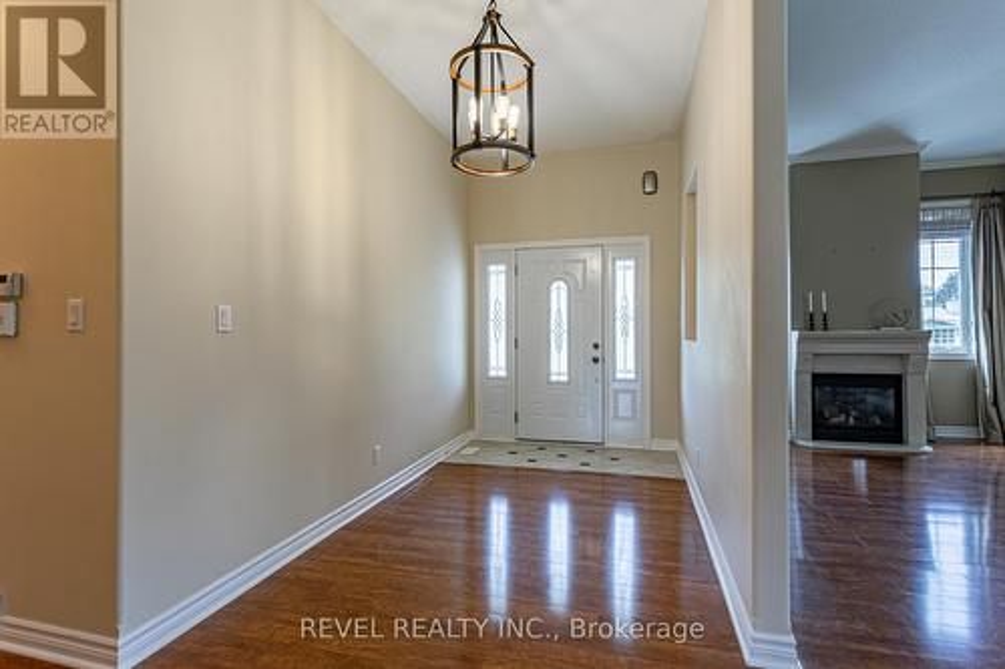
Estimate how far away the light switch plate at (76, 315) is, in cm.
184.6
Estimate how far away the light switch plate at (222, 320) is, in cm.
227.1
